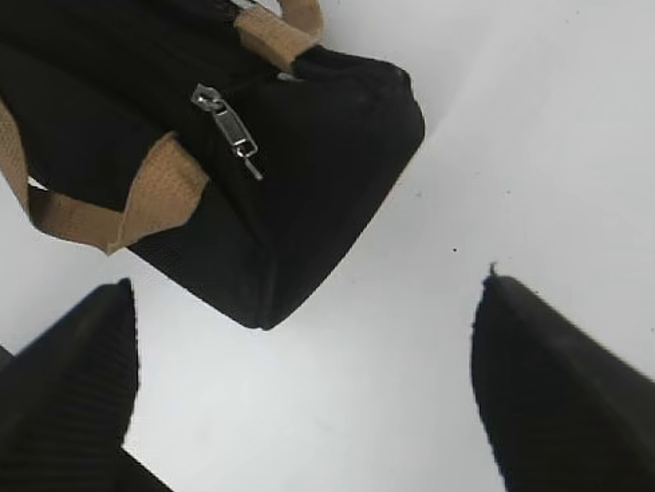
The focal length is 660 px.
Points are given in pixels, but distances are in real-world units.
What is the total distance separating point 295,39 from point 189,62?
0.043 meters

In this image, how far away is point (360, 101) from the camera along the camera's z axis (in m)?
0.260

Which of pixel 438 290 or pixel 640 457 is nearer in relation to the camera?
pixel 640 457

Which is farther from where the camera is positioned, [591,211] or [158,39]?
[591,211]

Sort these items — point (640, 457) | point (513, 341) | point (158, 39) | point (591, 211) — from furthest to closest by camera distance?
point (591, 211) → point (158, 39) → point (513, 341) → point (640, 457)

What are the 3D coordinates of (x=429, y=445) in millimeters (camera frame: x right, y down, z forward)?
(61, 120, 411)

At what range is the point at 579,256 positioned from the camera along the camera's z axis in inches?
15.79

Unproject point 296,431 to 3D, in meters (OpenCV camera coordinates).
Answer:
(-0.019, 0.114, 0.416)

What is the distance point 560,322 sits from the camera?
102 mm

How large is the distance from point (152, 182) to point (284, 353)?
7.39 inches

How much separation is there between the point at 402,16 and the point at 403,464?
0.275 metres

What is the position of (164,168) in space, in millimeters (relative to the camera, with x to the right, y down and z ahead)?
(-64, -30, 253)

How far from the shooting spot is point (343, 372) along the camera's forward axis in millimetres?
413

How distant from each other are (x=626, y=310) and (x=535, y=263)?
58mm

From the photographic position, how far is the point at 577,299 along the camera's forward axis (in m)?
0.402

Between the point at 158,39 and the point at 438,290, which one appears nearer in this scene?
the point at 158,39

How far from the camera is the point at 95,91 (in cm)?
25.8

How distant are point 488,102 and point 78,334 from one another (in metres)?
0.348

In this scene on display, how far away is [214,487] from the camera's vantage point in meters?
0.421

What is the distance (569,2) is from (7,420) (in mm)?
405

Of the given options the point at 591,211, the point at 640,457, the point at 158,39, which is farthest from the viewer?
the point at 591,211

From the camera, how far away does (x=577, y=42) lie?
0.397 metres

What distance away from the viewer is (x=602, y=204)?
399 mm
